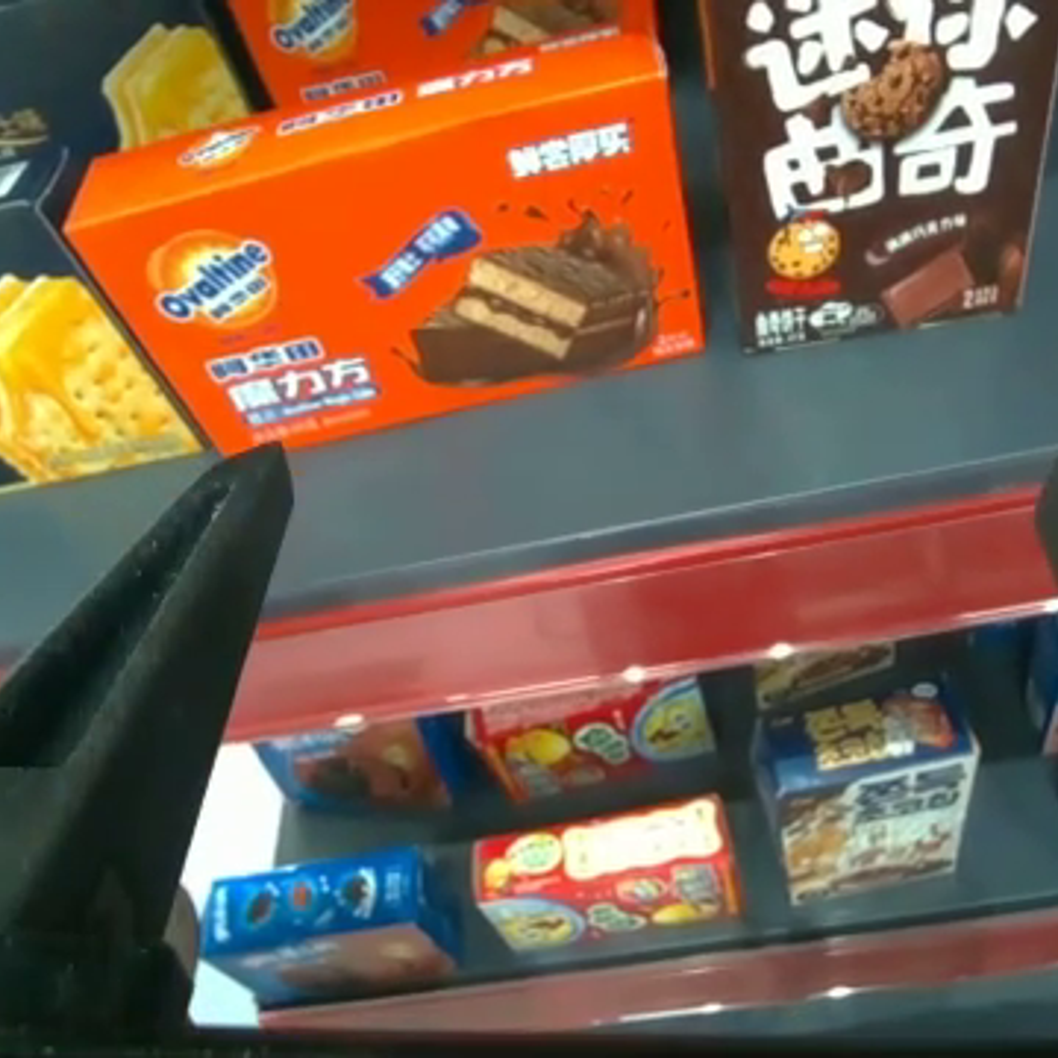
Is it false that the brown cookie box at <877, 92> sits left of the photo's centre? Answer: yes
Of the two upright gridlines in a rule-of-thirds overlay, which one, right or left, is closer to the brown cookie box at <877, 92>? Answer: right
